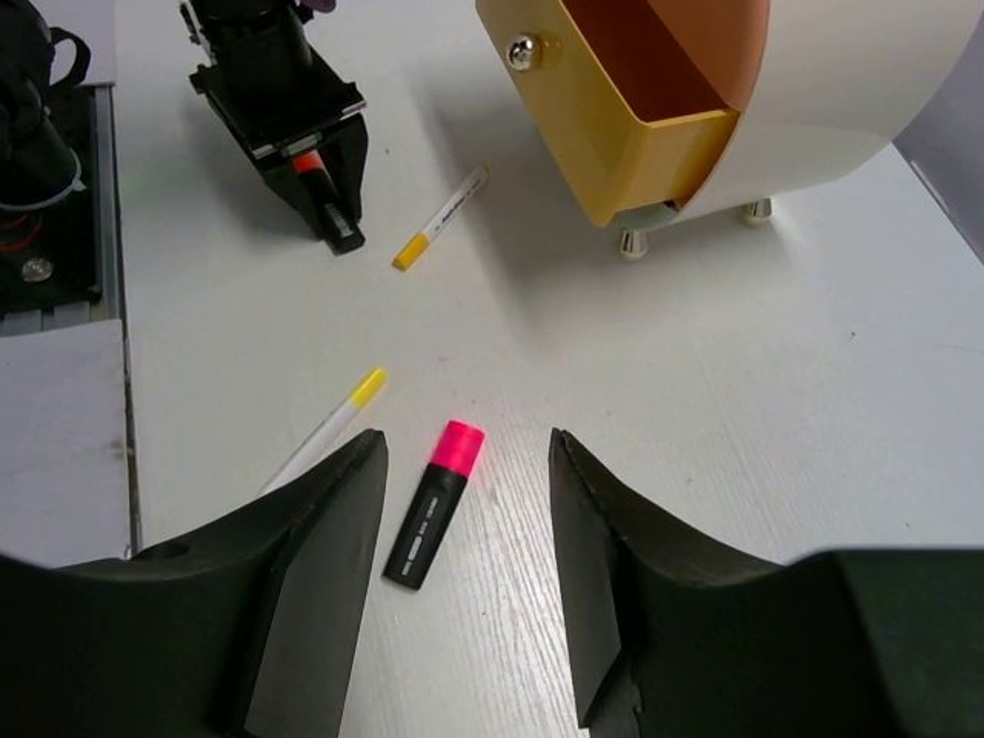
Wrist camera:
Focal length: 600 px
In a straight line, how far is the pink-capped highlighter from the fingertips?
23.2 centimetres from the fingertips.
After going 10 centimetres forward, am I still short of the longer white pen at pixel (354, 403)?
Yes.
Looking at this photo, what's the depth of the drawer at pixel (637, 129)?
I'd say 30.8 centimetres.
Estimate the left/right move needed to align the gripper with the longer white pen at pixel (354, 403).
Around 8.5 centimetres to the left.
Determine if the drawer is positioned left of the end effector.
No.
